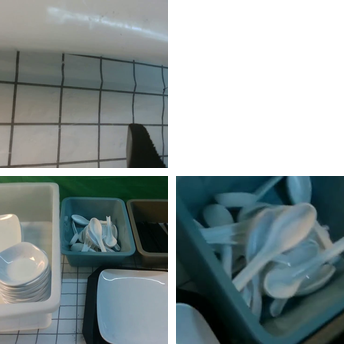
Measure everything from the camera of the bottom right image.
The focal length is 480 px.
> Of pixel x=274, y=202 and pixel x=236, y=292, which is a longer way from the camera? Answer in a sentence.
That's pixel x=274, y=202.
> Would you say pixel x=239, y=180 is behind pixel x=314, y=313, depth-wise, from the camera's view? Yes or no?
yes
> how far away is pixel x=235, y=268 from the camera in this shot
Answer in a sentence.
I'd estimate 547 mm.
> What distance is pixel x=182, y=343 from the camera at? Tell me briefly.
520 mm, roughly.
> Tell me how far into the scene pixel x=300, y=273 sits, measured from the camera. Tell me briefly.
596 mm from the camera.
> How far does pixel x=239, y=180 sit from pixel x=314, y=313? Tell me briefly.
Close to 198 mm.
